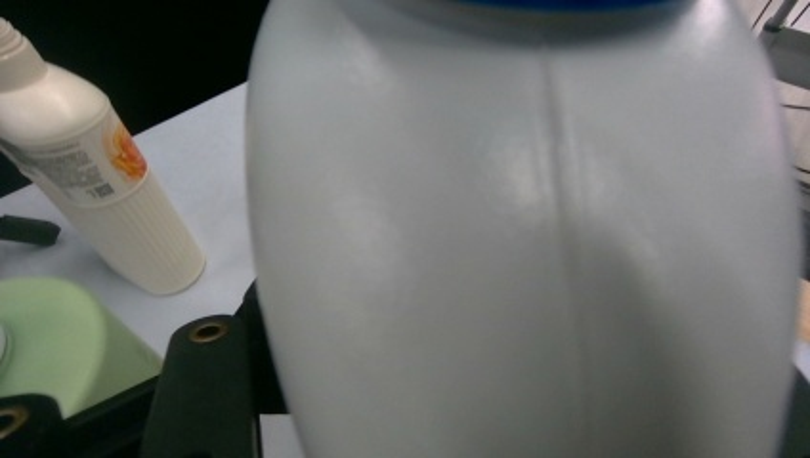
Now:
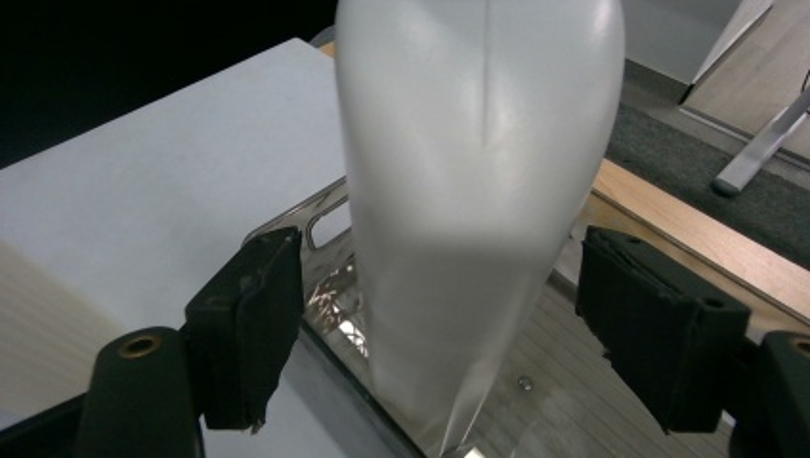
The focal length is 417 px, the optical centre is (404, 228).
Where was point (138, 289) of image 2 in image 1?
[198, 223]
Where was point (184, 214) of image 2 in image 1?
[223, 179]
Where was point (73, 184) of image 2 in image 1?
hidden
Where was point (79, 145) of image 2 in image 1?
[140, 140]
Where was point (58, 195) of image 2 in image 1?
hidden
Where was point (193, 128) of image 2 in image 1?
[222, 126]
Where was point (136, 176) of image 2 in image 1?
[185, 158]
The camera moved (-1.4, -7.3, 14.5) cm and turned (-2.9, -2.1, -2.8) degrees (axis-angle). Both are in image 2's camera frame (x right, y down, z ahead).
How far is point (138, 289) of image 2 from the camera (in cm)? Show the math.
Same point in image 1: (198, 223)
Lens distortion: small
Without the rotation = (198, 223) rotated by (2.9, 2.1, 2.8) degrees = (217, 193)
Disparity in y = 193 − 289 = -96 px
Pixels from centre = 193 − 228 = -35 px
Depth = (focal length × move down − pixels from centre × move ahead) / disparity = (417 × (-7.3) − (-35) × 14.5) / (-96) = (-3044.1 − (-507.5)) / (-96) = -2536.6 / (-96) = 26.4 cm
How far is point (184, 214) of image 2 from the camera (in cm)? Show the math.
Same point in image 1: (223, 179)
Lens distortion: small
Without the rotation = (223, 179) rotated by (2.9, 2.1, 2.8) degrees = (243, 150)
Disparity in y = 150 − 214 = -64 px
Pixels from centre = 150 − 228 = -78 px
Depth = (focal length × move down − pixels from centre × move ahead) / disparity = (417 × (-7.3) − (-78) × 14.5) / (-64) = (-3044.1 − (-1131)) / (-64) = -1913.1 / (-64) = 29.9 cm
